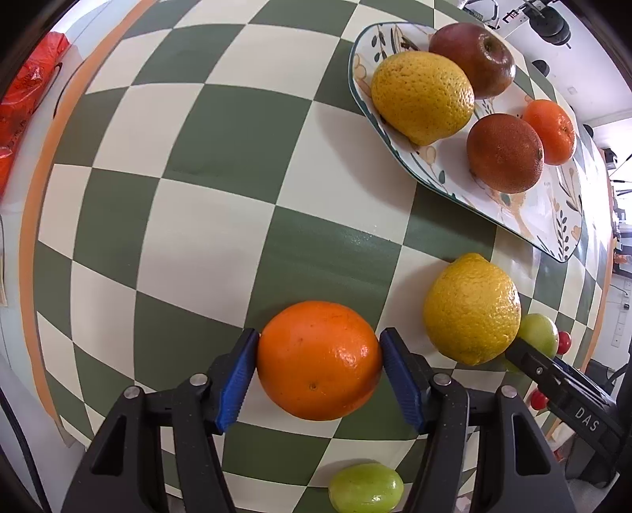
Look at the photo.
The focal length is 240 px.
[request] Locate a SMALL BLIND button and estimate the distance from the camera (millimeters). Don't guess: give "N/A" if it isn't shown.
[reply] N/A
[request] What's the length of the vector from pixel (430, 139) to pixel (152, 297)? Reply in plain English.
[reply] About 206 millimeters apart.
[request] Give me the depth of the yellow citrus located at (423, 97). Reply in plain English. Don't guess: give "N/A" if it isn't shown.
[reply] Around 94 millimeters.
